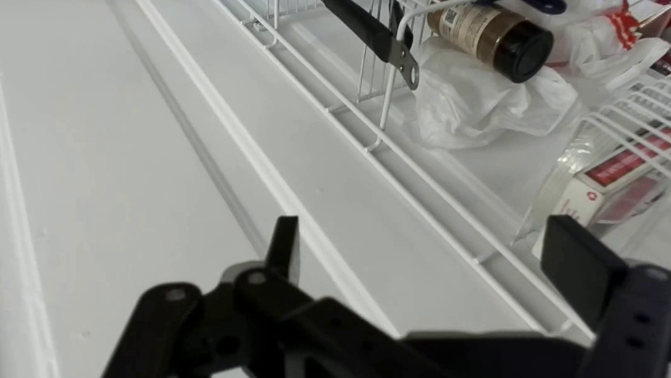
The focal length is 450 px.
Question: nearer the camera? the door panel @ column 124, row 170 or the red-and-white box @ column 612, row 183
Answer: the red-and-white box

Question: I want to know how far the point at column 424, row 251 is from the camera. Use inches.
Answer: 12.5 in

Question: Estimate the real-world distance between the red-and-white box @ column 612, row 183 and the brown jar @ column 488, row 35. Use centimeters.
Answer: 17.4 cm

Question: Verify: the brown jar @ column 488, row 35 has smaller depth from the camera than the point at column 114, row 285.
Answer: nope

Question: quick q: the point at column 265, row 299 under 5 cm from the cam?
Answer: nope

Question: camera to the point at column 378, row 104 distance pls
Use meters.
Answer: 0.432 m

